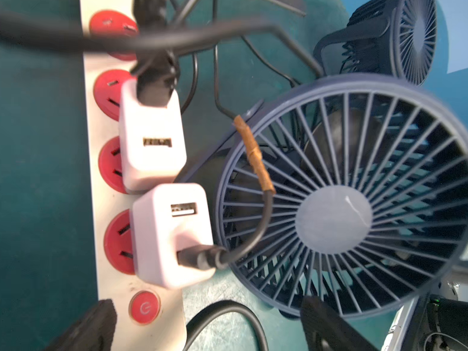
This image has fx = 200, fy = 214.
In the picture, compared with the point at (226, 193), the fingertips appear lower.
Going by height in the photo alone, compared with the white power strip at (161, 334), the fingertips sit higher.
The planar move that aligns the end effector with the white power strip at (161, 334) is 2.8 centimeters left and 3.8 centimeters down.
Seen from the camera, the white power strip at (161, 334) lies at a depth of 11.4 centimeters.
